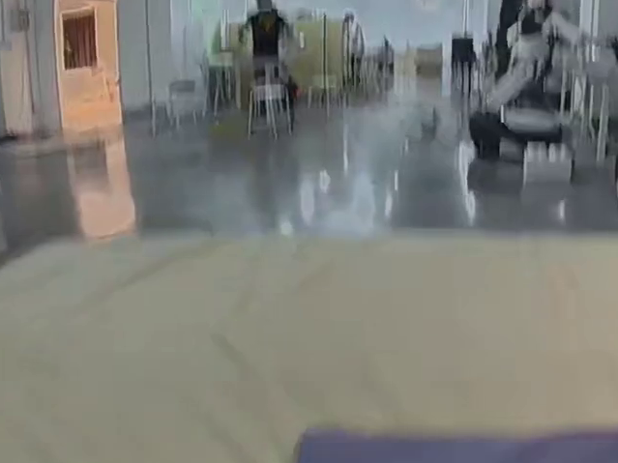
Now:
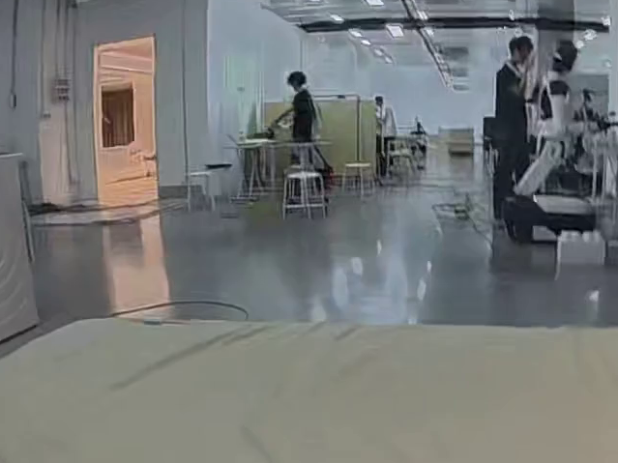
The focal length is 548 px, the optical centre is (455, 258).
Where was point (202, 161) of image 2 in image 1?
[166, 82]
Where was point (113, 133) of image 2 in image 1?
[75, 58]
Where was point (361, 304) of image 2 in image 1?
[328, 218]
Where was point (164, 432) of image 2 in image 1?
[140, 342]
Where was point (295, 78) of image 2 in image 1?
out of view
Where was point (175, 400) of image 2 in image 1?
[149, 312]
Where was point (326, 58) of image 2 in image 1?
out of view
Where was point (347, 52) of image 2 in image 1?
out of view
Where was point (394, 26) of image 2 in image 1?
out of view
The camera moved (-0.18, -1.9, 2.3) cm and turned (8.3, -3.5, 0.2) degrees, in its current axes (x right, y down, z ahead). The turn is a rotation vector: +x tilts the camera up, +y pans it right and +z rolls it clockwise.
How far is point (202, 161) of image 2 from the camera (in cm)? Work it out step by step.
Match in image 1: (166, 82)
Lens distortion: too large to triangulate
Estimated depth ≈ 636.1 cm
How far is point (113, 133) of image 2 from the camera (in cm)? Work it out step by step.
Match in image 1: (75, 58)
Lens distortion: too large to triangulate
Estimated depth ≈ 641.6 cm
